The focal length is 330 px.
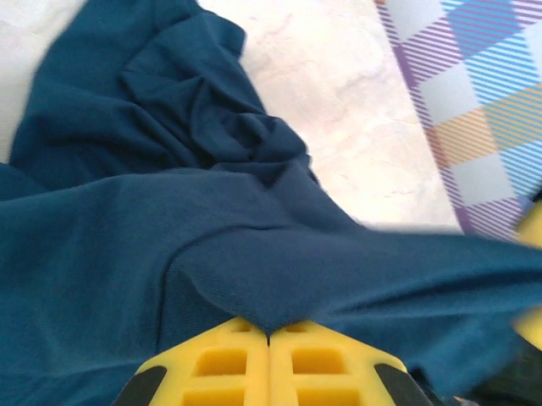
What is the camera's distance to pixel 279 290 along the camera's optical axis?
88 millimetres

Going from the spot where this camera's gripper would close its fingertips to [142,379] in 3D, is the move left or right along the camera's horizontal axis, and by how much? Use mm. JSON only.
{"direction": "left", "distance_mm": 23}

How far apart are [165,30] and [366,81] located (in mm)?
339

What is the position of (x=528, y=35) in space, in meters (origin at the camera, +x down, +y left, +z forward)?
(-0.263, -0.410, 0.515)

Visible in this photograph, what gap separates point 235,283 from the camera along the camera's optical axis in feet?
0.299

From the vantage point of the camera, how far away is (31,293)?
0.165 m

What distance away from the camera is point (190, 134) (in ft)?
0.979

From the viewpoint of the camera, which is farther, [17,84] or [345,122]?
[345,122]

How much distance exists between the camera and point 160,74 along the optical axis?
29.6 cm

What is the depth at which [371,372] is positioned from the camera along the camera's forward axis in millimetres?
60

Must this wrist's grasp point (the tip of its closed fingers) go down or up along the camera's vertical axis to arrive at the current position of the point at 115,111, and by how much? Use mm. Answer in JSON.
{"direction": "up", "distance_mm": 105}

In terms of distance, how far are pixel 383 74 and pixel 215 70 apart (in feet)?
1.179

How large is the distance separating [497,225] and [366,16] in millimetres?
458

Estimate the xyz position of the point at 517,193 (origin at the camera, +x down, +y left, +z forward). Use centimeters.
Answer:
(-1.9, -45.1, 59.0)

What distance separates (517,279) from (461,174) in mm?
633

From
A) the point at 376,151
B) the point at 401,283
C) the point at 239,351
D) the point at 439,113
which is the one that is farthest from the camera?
the point at 439,113

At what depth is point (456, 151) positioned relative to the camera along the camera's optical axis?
64.1 centimetres

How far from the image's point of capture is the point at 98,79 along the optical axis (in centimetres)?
27.4

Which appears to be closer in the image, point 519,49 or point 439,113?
point 519,49

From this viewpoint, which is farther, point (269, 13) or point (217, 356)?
point (269, 13)

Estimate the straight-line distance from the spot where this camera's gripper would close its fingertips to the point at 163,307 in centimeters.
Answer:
4.2

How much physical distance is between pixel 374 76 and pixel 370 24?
0.348ft

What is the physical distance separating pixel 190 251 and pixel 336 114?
15.57 inches

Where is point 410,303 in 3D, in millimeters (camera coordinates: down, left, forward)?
(29, -42, 95)

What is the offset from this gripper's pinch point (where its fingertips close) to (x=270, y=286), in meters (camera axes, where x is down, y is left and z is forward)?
(-0.013, 0.000, -0.003)

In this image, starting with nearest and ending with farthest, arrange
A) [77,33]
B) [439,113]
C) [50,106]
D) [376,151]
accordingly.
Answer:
[50,106] → [77,33] → [376,151] → [439,113]

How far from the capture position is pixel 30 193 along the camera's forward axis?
221 mm
